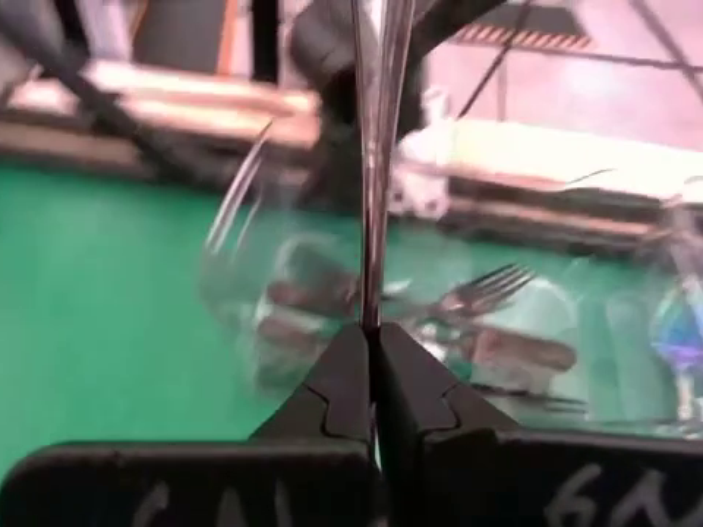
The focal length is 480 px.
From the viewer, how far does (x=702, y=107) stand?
237.3cm

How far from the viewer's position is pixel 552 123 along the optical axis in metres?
2.143

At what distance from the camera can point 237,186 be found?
39.9cm

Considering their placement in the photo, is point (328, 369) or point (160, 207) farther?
point (160, 207)

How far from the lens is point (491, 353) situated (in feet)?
1.081

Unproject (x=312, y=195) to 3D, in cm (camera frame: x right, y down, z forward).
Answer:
(-3.4, -5.7, 39.8)

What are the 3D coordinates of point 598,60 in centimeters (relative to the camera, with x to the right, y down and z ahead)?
(128.3, -106.2, 258.5)

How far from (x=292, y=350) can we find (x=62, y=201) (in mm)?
254

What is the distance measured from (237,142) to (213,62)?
180.2 cm

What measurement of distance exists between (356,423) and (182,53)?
7.527 feet

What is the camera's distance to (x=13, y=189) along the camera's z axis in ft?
1.296

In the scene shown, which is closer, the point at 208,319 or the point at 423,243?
the point at 208,319

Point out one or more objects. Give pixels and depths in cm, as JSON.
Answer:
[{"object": "thin dark fork", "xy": [369, 174], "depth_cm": 10.1}]

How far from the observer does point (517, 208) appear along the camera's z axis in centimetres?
41.9

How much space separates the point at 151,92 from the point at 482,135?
0.341 metres

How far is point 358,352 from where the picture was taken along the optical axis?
8.9 cm

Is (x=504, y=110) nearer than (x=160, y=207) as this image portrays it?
No

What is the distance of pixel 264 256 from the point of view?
366 millimetres
